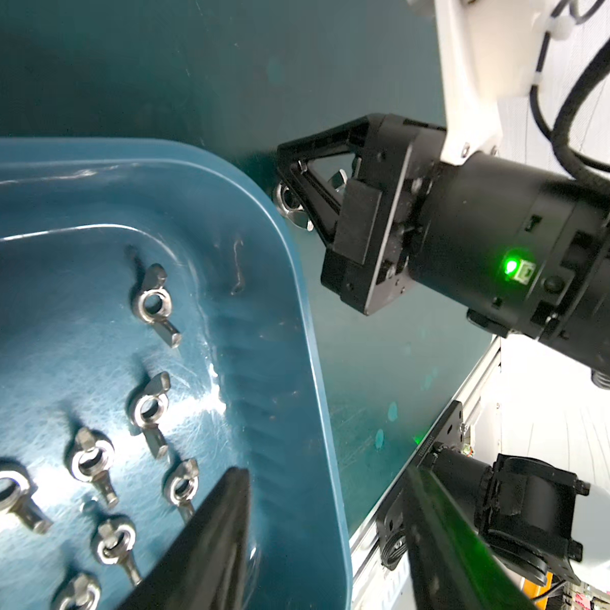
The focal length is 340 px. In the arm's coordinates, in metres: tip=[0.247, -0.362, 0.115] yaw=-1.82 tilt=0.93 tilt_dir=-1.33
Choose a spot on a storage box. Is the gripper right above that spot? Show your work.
Storage box: pixel (279, 317)
Where the gripper would land: (168, 401)
Gap right in the image ≈ 0.026 m
Gap up in the image ≈ 0.039 m
Image right, in the arm's axes = (cos(yaw), sin(yaw)) = (cos(-1.82), sin(-1.82)) = (-0.247, -0.969)
Image up, in the arm's axes = (-sin(yaw), cos(yaw)) = (0.969, -0.247)
Move = gap right × image right + gap up × image up = 0.026 × (-0.247, -0.969) + 0.039 × (0.969, -0.247) = (0.031, -0.035) m
Goal = tip + move = (0.247, -0.362) + (0.031, -0.035) = (0.278, -0.397) m
Distance to move = √(0.031² + (-0.035)²) = 0.047 m
Lined up (within 0.02 m)? 0.047 ≥ 0.02, so no
